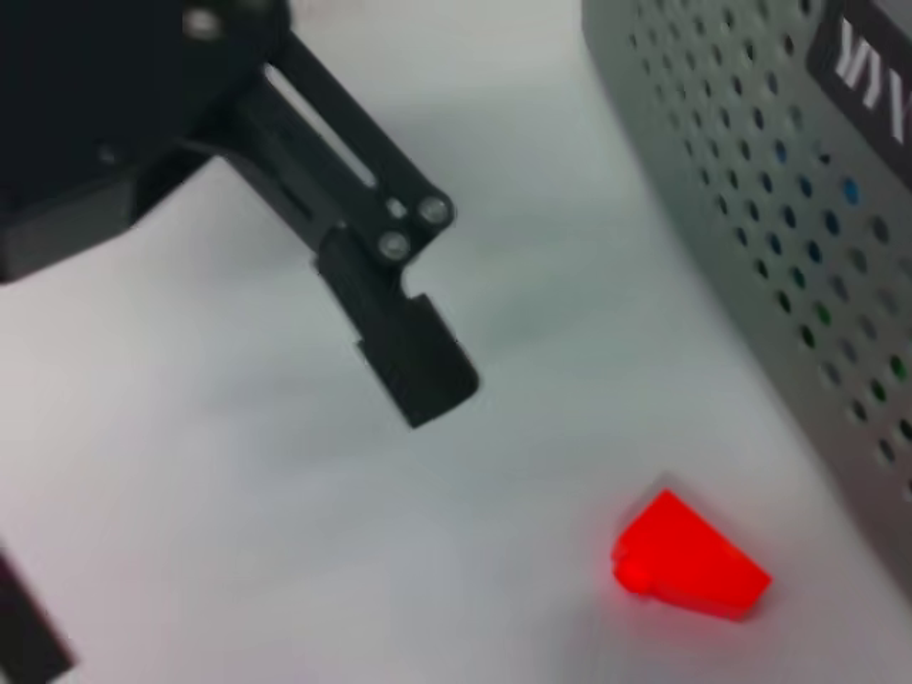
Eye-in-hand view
Give your best guess for how wide the small red block at (x=691, y=563) is.
2.1 cm.

Work out how far the small red block at (x=691, y=563) is from the camera's viewpoint.
19.8 cm.

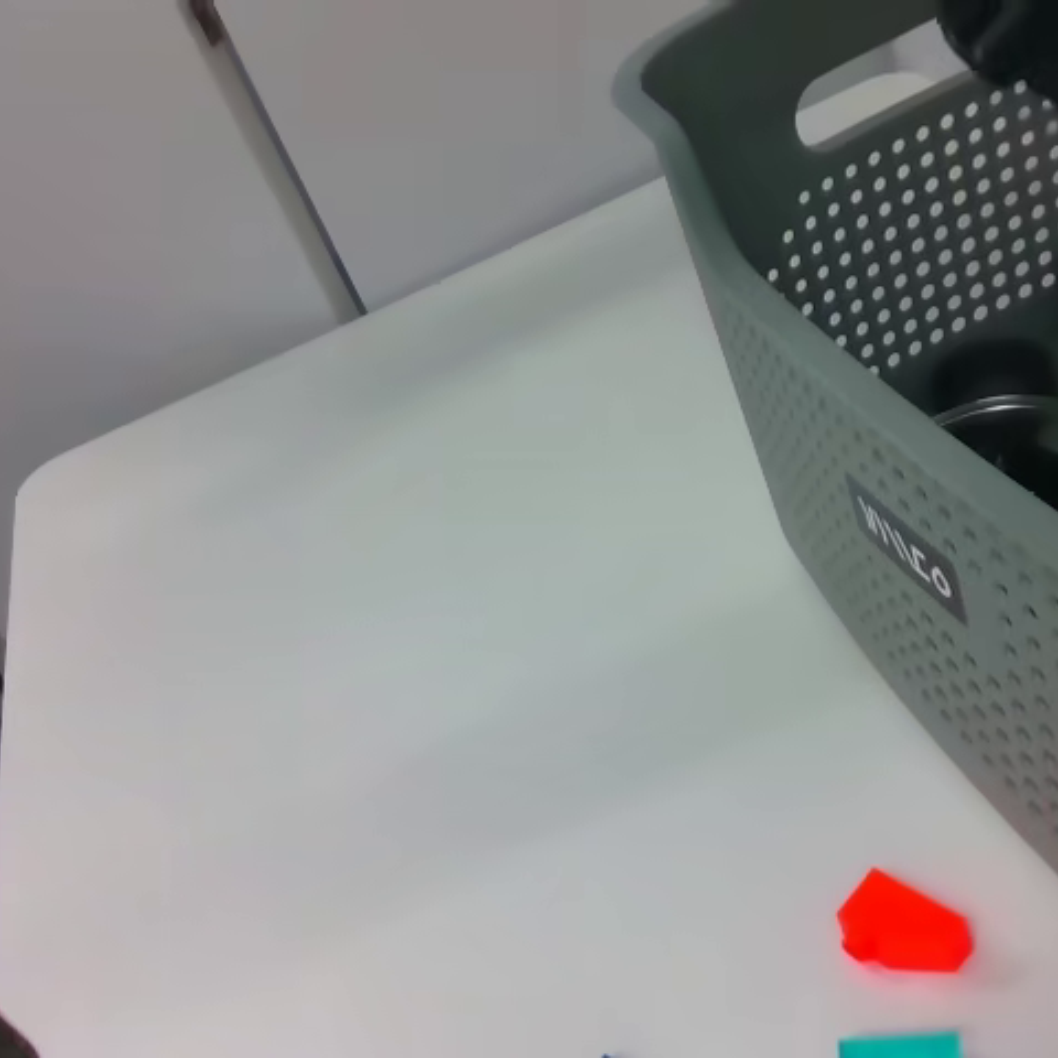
Give your best guess for how wide the red block at (x=904, y=920) is.
2.3 cm.

Work out how far the red block at (x=904, y=920) is from the camera's viewpoint.
37.3 cm.

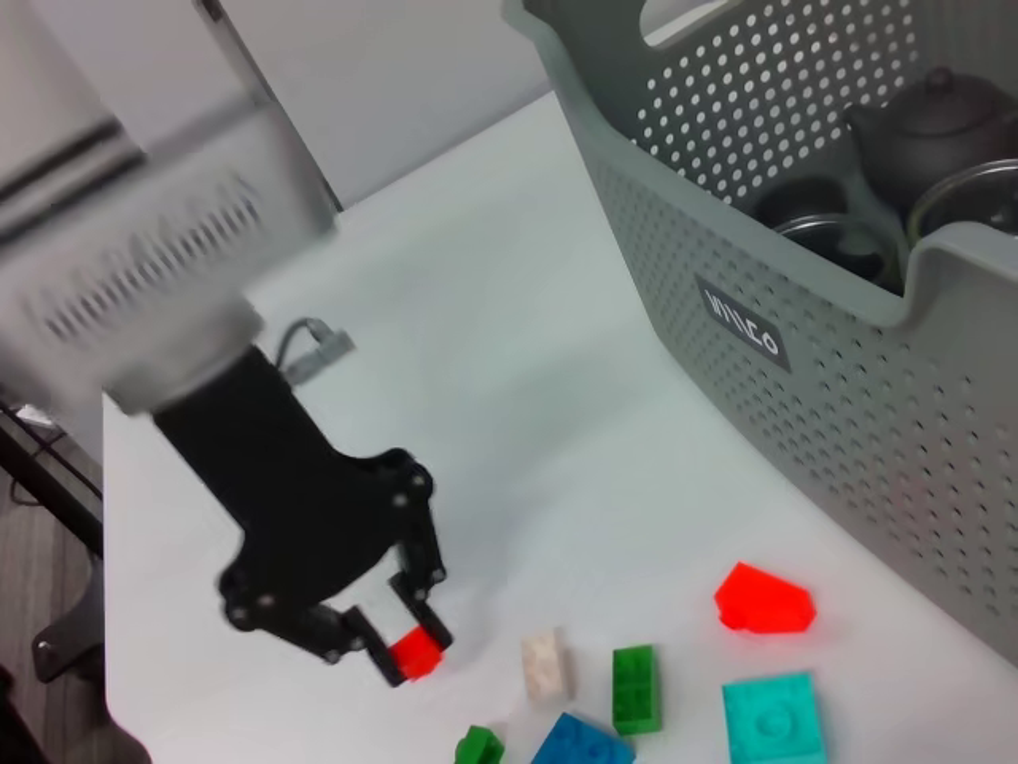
Work out how far the red block at (x=420, y=650) is from the camera's viewpoint.
39.4 cm.

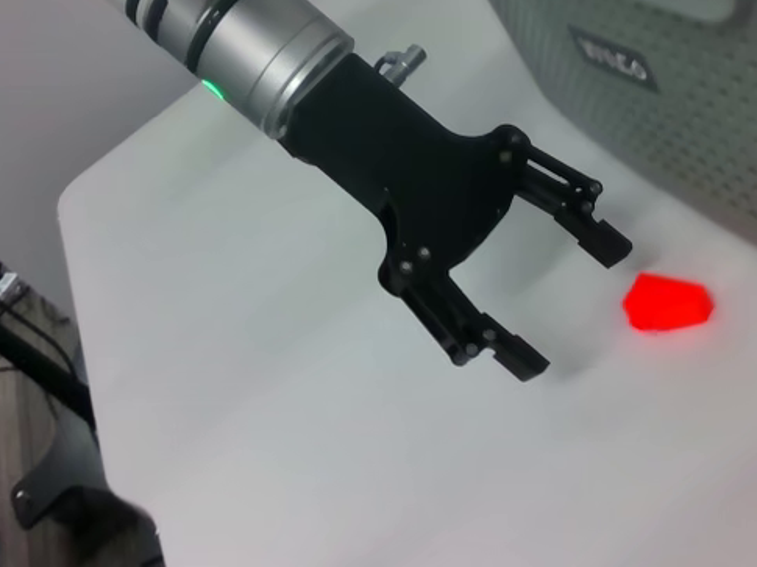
Work out how far the grey-green storage bin at (x=735, y=52) is from the camera's viewpoint.
31.3 cm.

